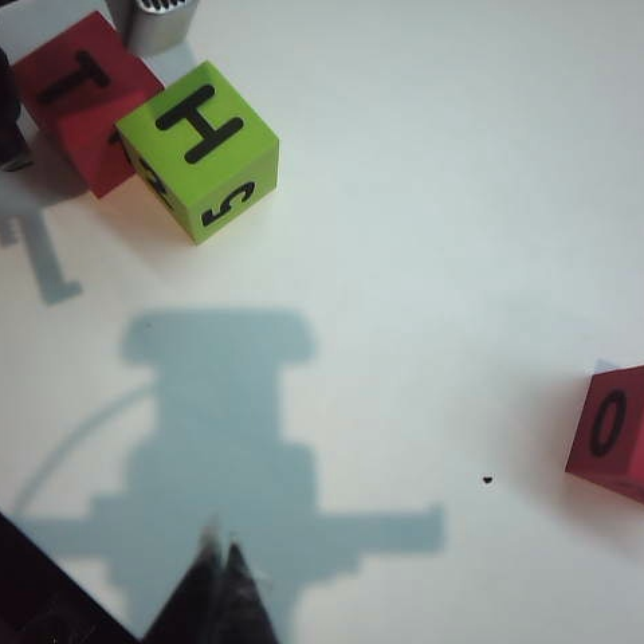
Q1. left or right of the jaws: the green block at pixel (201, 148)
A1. left

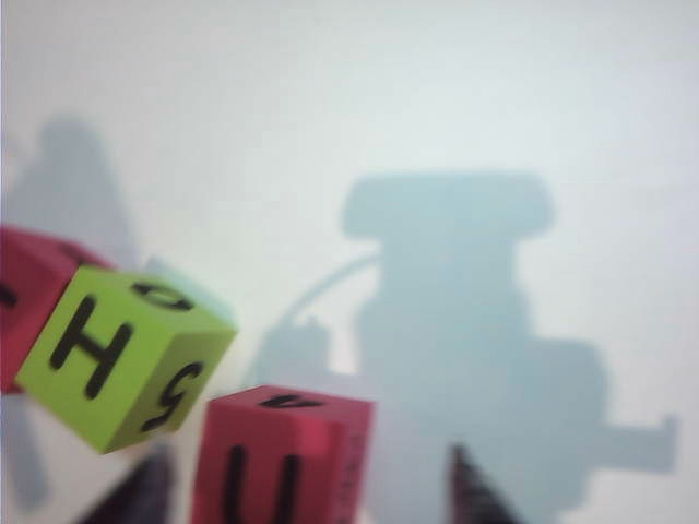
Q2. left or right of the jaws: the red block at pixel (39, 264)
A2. left

